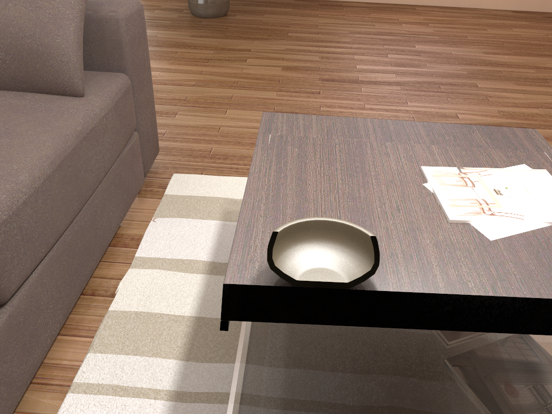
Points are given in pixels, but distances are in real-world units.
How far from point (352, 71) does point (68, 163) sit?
2.70 m

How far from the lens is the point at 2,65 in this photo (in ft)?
4.91

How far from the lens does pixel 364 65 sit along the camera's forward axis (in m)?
3.76

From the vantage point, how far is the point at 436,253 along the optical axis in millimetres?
962

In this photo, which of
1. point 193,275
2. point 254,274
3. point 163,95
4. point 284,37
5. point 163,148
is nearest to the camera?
point 254,274

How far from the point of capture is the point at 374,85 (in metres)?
3.39

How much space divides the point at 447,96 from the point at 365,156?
7.40 feet

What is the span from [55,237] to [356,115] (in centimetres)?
207

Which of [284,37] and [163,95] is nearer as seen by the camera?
[163,95]

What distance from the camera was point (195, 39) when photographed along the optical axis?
4194mm

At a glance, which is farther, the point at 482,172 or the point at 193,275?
the point at 193,275

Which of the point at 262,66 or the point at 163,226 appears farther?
the point at 262,66

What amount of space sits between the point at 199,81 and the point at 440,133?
2.24m

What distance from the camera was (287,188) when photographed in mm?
1144

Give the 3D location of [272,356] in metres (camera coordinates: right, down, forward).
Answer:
(-0.01, 0.34, 1.09)

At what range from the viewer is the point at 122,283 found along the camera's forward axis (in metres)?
1.65

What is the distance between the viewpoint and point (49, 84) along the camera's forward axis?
5.04 ft

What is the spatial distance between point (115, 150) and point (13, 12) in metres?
0.52

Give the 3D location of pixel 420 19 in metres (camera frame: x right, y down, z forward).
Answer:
(1.56, -2.03, 5.17)

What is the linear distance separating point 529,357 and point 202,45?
11.9 ft

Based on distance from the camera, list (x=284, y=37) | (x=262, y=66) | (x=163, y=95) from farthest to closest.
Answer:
(x=284, y=37)
(x=262, y=66)
(x=163, y=95)

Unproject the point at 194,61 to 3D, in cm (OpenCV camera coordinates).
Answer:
(-63, -112, 368)

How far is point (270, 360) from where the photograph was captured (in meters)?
1.08
